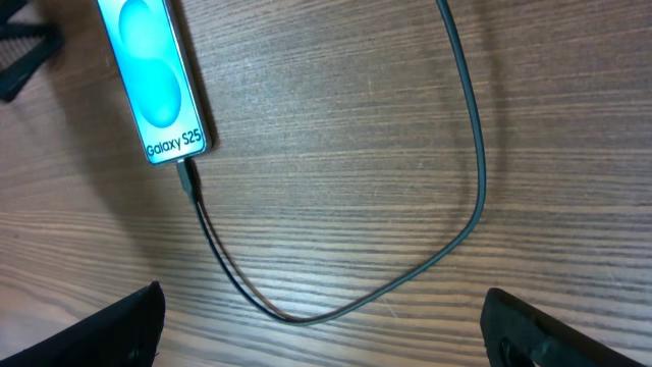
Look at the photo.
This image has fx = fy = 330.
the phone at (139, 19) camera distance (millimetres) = 239
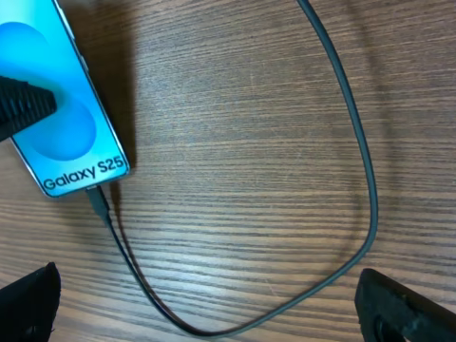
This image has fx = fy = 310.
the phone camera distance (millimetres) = 191
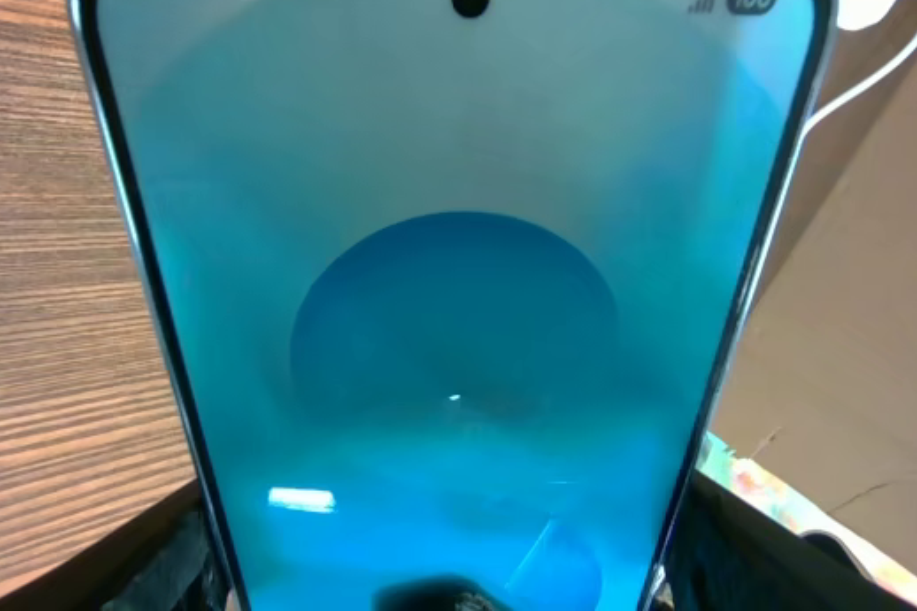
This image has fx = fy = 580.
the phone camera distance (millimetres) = 62
